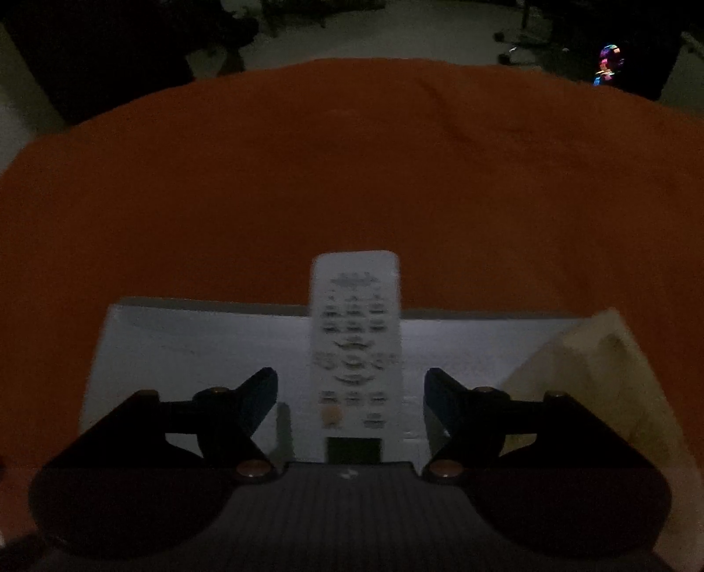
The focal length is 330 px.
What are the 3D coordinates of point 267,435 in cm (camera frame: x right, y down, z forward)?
(-4.9, 7.3, 16.5)

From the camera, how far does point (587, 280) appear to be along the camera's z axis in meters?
0.212

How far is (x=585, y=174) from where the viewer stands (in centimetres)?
25.2

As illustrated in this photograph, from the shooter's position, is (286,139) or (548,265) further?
(286,139)

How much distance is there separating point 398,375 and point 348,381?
0.024 m

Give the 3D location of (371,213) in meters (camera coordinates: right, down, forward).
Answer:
(0.012, -0.070, 0.255)

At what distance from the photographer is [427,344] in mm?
177

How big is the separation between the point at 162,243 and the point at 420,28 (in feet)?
6.479

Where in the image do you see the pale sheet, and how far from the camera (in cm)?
(198, 352), 18.9 cm

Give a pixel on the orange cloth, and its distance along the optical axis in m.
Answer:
[352, 176], 0.272 m

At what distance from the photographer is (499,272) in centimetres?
22.4

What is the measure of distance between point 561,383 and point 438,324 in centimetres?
9.0

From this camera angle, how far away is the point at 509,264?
0.225 metres

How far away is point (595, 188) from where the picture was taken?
244 mm

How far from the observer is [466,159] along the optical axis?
0.881ft

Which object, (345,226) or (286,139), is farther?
(286,139)

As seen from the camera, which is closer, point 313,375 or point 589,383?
point 589,383

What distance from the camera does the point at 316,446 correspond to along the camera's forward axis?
5.83 inches

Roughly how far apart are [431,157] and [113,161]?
434 millimetres
